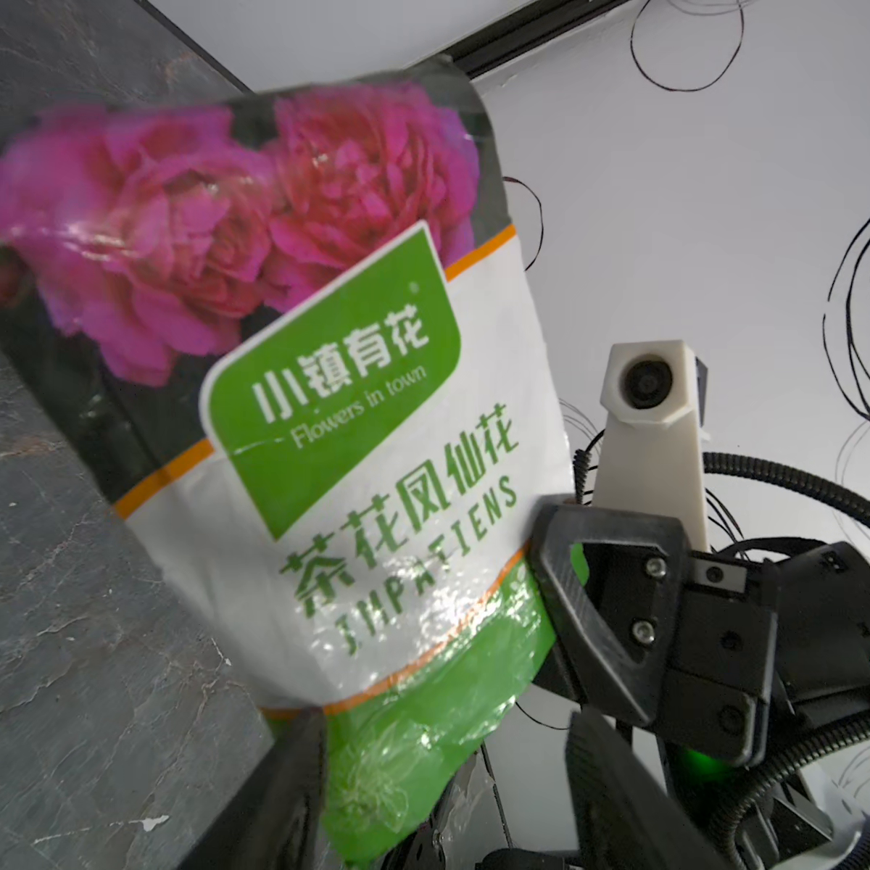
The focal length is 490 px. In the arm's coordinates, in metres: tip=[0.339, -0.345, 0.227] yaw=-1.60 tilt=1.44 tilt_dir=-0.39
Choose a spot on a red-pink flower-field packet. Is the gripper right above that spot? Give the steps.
Red-pink flower-field packet: at (239, 279)
Spot straight below the gripper: (383, 722)
Gap right in the picture ≈ -0.070 m
Gap up in the picture ≈ 0.044 m
Picture right, in the arm's axes = (cos(yaw), sin(yaw)) = (cos(-1.60), sin(-1.60)) = (-0.029, -1.000)
Picture up, in the arm's axes = (-sin(yaw), cos(yaw)) = (1.000, -0.029)
Move = gap right · picture right + gap up · picture up = -0.070 · (-0.029, -1.000) + 0.044 · (1.000, -0.029) = (0.046, 0.069) m
New position = tip + move = (0.339, -0.345) + (0.046, 0.069) = (0.385, -0.276) m
Distance to move = √(0.046² + 0.069²) = 0.083 m
Lined up (within 0.02 m)? 0.083 ≥ 0.02, so no
